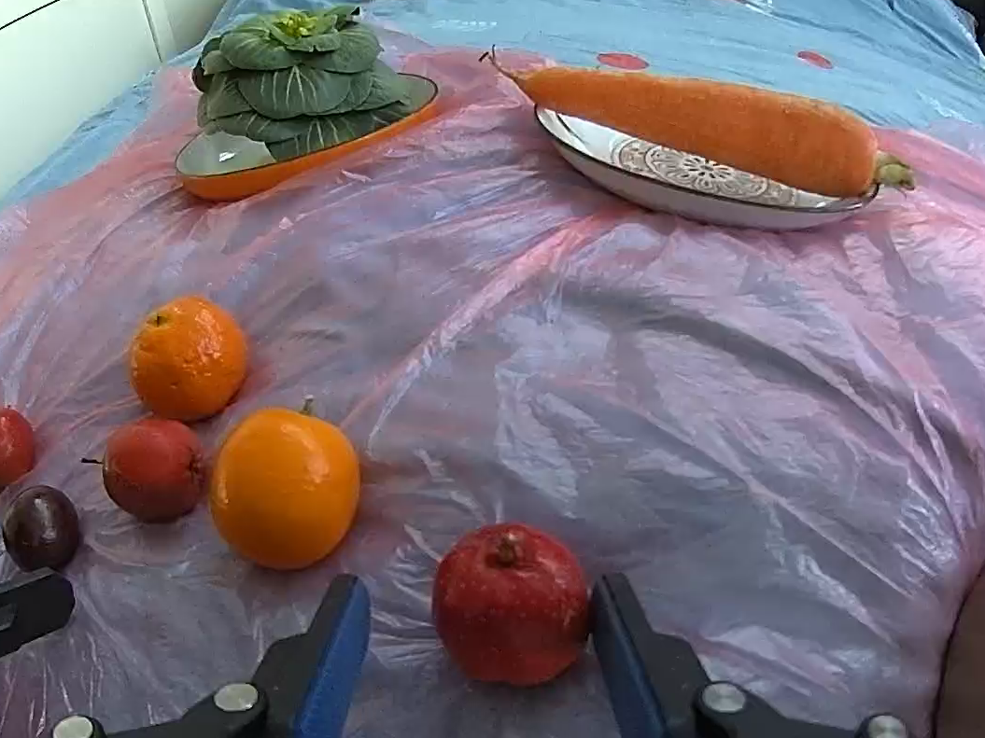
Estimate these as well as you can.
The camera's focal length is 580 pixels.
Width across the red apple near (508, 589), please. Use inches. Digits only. 1.2
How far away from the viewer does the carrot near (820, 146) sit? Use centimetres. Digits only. 20.7
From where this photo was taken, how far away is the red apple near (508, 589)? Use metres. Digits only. 0.108
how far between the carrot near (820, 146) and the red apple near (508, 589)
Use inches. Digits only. 9.6
